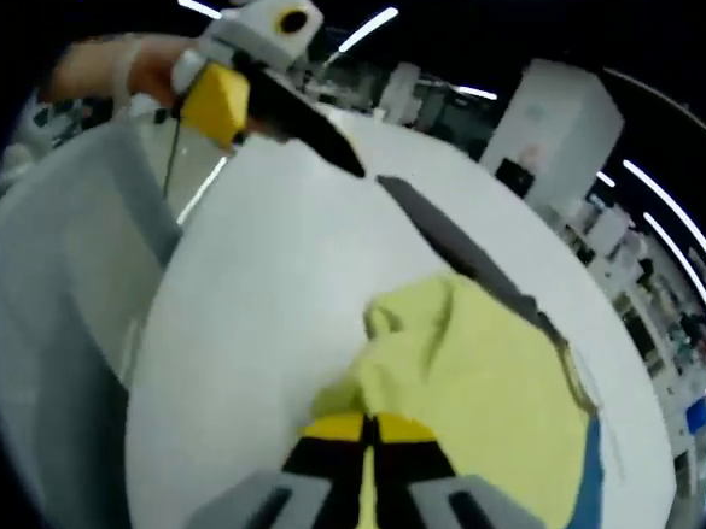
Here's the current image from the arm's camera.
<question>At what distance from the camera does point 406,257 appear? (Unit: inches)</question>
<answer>Maybe 12.1 in.</answer>
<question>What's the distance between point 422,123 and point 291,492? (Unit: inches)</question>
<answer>My estimate is 236.7 in.</answer>
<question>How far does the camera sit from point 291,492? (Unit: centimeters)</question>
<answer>The camera is 4.6 cm from point 291,492.</answer>
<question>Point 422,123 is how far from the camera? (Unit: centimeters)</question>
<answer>About 486.9 cm from the camera.</answer>
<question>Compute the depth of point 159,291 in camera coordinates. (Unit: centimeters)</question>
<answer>About 17.6 cm.</answer>
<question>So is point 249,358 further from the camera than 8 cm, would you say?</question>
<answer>yes</answer>
